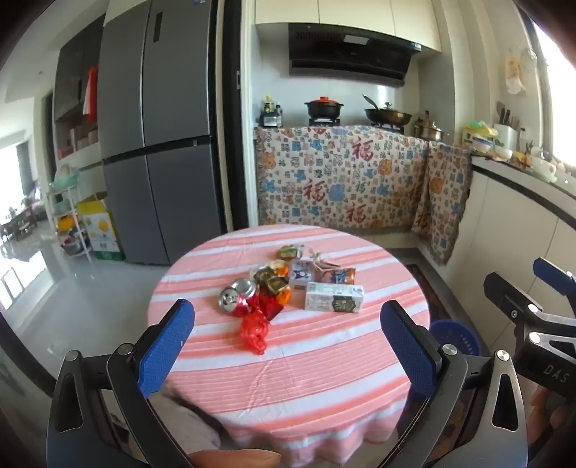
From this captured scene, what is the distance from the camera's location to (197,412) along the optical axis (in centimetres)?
25.3

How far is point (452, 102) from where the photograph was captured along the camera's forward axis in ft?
3.045

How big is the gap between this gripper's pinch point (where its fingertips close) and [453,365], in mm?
99

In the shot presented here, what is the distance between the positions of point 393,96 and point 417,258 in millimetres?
1276

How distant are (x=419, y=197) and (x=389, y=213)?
0.717 feet

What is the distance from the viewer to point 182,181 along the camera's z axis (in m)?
1.117

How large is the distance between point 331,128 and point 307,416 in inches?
44.27

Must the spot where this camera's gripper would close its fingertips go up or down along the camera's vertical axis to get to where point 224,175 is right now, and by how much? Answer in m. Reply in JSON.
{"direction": "up", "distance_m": 0.357}

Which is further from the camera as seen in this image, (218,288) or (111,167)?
(111,167)

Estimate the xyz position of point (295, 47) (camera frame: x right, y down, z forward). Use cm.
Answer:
(6.5, -127.1, 107.9)

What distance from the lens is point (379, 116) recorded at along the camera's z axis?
1.154m

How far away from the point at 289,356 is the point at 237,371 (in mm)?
96

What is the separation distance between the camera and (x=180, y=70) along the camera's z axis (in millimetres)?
803

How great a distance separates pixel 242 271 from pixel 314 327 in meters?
0.230

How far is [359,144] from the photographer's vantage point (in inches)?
40.20

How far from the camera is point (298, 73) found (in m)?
1.261

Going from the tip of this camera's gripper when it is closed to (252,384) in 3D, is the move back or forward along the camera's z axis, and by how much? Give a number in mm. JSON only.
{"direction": "forward", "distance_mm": 169}

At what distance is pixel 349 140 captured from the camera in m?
1.015

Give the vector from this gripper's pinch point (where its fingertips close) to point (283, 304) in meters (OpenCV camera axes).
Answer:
(-0.006, 0.106, 0.320)

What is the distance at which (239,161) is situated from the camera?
104.3cm

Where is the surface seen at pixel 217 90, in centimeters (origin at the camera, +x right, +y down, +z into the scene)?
(-32.9, -70.8, 86.1)

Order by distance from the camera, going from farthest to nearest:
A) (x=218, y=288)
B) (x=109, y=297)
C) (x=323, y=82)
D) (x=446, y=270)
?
(x=323, y=82)
(x=109, y=297)
(x=446, y=270)
(x=218, y=288)

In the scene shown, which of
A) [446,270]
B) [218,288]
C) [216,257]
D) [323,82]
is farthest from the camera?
[323,82]

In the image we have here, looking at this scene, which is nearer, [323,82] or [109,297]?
[109,297]

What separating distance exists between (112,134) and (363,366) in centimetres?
162.3

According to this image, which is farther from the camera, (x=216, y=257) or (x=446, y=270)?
(x=446, y=270)

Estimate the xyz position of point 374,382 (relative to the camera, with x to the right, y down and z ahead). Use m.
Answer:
(0.149, 0.244, 0.294)
